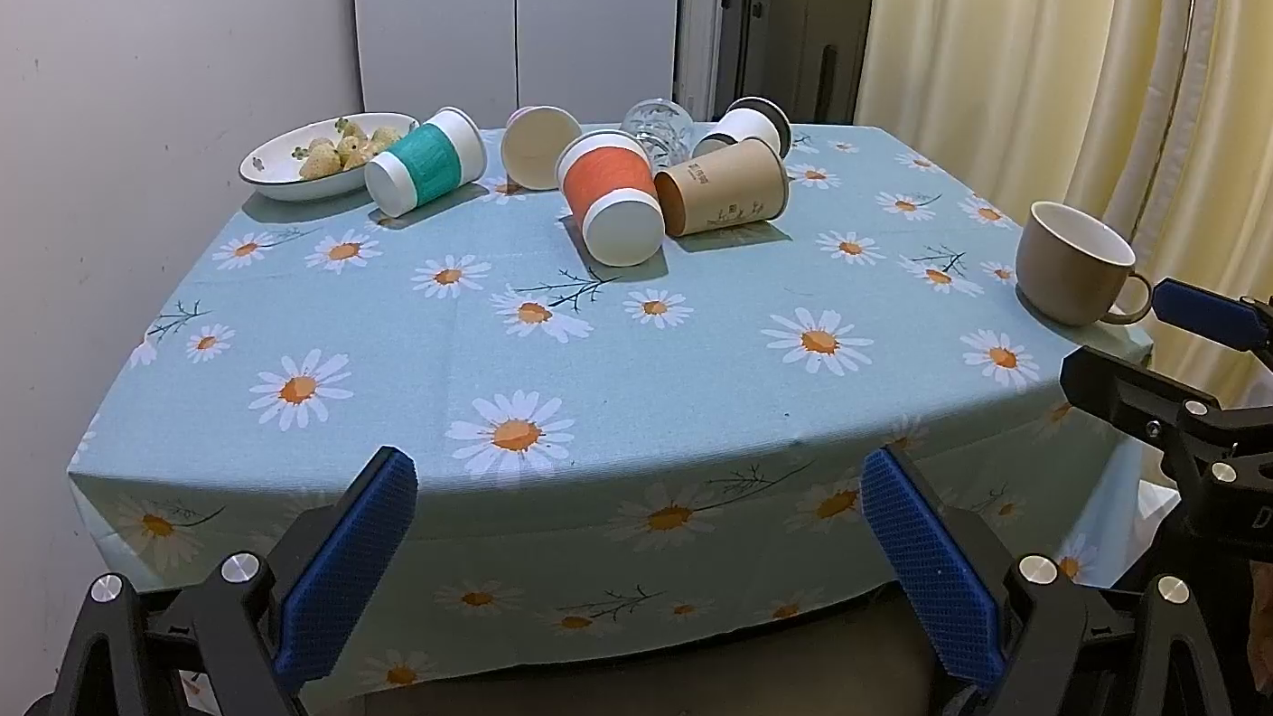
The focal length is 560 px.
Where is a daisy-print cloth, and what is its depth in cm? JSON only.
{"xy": [550, 344], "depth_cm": 31.1}
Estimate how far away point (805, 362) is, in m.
0.308
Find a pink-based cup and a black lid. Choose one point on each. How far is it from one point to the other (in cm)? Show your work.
Pink-based cup: pixel (537, 143), depth ≈ 46.5 cm
Black lid: pixel (775, 112), depth ≈ 50.4 cm
Offset across the image ≈ 22.3 cm
Depth offset = 50.4 − 46.5 = 3.9 cm
Total distance = √(offset across the image² + depth offset²) = √(22.3² + 3.9²) = 22.6 cm
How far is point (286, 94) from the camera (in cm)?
101.9
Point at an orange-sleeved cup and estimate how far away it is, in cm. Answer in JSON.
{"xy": [611, 195], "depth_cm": 35.6}
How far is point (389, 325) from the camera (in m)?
0.318
